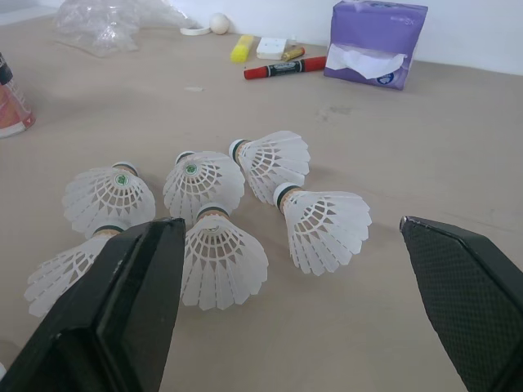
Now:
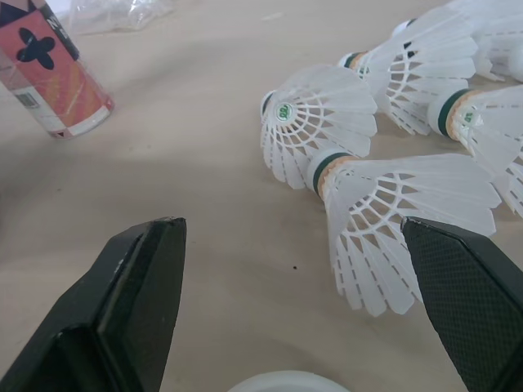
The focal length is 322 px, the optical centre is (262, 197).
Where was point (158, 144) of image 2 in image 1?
[40, 171]
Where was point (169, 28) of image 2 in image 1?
[122, 65]
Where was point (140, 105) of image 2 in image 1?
[51, 131]
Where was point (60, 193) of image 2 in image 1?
out of view
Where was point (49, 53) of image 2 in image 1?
out of view
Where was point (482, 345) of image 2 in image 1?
on the gripper
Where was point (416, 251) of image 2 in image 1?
on the gripper
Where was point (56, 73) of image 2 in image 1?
out of view
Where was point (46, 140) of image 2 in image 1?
out of view
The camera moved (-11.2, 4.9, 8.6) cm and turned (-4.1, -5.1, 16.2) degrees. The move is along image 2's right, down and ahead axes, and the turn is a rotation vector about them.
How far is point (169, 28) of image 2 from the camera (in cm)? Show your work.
In image 1: (122, 65)
Lens distortion: small
Corrected for the turn = (122, 65) rotated by (4.1, 5.1, -16.2) degrees = (118, 84)
Disparity in y = 84 - 28 = 56 px
Pixels from centre = 84 - 197 = -113 px
Depth = (focal length · move down - pixels from centre · move ahead) / disparity = (322 · 4.9 - (-113) · 8.6) / 56 = (1577.8 - (-971.8)) / 56 = 2549.6 / 56 = 45.5 cm
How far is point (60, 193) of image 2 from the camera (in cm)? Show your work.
In image 1: out of view, so can't triangulate
Estimated depth ≈ 23.2 cm
